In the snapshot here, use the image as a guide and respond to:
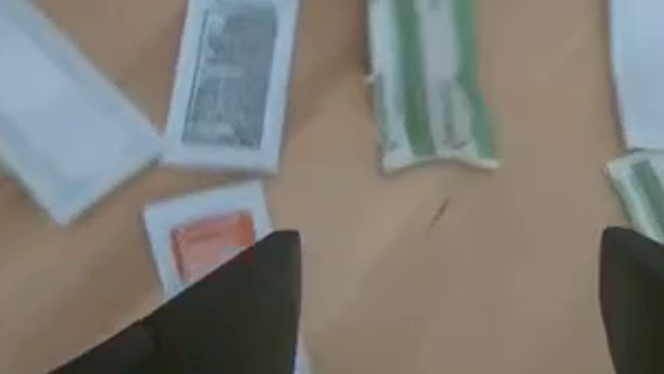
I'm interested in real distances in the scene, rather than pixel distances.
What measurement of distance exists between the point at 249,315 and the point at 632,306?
0.05 m

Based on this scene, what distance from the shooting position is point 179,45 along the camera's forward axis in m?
0.21

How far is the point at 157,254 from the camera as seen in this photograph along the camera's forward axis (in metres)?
0.19

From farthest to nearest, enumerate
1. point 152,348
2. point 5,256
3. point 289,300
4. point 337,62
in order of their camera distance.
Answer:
1. point 337,62
2. point 5,256
3. point 289,300
4. point 152,348

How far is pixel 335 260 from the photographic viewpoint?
195 millimetres

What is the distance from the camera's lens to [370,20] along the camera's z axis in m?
0.21

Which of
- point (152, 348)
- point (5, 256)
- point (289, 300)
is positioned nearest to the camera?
point (152, 348)

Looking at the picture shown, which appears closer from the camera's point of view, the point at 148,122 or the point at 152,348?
the point at 152,348

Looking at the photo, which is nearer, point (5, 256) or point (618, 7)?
point (5, 256)

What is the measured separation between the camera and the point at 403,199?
7.90 inches

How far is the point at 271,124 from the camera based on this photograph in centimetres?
20.3

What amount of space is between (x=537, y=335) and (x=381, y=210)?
0.06 m

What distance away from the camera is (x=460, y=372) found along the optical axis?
190 millimetres

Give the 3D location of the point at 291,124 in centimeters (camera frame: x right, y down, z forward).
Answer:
(-1.1, -1.8, 20.4)

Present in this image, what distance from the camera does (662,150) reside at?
0.689ft

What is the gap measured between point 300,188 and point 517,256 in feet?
0.21

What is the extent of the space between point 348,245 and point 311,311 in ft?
0.07

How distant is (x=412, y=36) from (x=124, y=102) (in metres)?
0.09

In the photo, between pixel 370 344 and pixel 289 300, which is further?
pixel 370 344

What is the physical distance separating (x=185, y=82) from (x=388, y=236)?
0.236 ft

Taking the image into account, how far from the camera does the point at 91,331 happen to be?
0.18 m

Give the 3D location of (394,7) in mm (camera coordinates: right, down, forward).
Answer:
(19, -54, 211)

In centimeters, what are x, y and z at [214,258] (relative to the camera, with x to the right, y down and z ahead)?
(-3.0, 1.8, 19.3)
